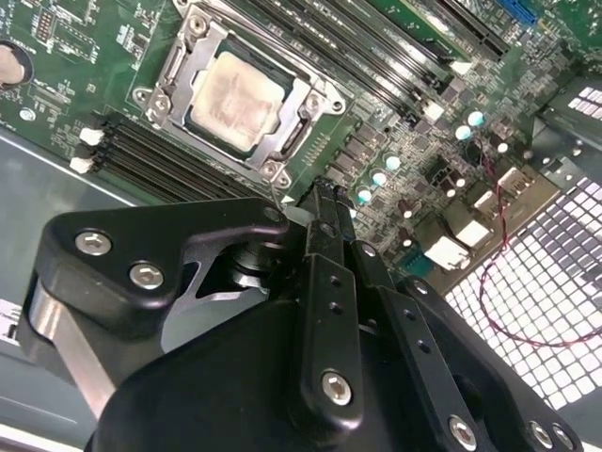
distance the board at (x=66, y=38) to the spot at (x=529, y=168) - 26.2 cm.
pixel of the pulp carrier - Not in this picture.
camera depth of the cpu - 19.8 cm.
